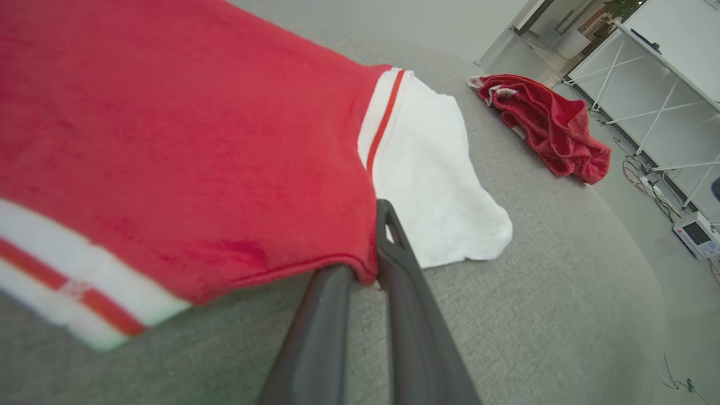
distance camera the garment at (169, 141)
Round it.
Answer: 9 cm
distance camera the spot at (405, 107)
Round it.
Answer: 15 cm
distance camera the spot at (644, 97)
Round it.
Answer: 231 cm
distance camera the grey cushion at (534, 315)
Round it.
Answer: 17 cm
